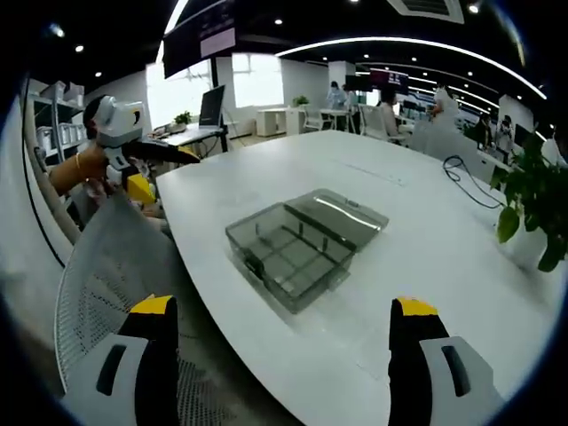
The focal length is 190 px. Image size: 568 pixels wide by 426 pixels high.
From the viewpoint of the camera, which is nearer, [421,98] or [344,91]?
[344,91]

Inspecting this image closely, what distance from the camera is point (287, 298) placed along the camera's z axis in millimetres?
183

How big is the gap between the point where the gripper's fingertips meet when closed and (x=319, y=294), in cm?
10.6

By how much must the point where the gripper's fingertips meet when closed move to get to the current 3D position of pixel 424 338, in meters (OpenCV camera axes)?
(0.061, -0.005, -0.071)

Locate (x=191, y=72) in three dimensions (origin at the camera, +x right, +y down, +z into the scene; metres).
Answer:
(-2.284, -3.527, 3.130)

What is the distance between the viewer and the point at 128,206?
0.754 ft

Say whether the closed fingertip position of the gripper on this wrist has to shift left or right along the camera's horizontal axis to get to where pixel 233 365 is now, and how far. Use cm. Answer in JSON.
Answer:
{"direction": "left", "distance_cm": 6.1}

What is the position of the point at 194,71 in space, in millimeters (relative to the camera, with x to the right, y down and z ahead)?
(-2208, -3565, 3166)

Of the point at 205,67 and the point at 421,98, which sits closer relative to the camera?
the point at 205,67

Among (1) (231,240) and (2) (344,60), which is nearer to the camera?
(1) (231,240)

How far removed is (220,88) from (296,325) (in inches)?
39.85

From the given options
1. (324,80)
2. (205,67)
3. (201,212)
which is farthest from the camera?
(324,80)

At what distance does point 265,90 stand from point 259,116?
99.1cm

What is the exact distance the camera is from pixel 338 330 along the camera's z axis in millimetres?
181

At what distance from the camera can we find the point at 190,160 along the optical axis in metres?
0.28

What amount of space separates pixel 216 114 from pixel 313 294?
0.94m

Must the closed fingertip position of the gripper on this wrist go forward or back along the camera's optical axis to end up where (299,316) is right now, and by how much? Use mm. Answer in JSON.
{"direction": "forward", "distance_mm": 77}

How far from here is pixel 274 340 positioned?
0.581ft

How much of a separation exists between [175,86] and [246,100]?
2.00 meters

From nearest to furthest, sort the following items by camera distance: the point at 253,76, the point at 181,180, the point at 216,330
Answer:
the point at 216,330 < the point at 181,180 < the point at 253,76

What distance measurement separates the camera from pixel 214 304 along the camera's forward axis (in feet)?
0.71

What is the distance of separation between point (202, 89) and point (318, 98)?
12.246ft

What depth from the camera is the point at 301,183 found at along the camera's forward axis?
497 millimetres

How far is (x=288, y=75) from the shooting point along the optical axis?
4.56m

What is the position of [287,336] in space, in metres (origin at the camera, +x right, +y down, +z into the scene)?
(0.002, 0.135, 0.181)

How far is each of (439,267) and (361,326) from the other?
0.18 meters

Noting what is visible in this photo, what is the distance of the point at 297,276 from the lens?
25.2cm
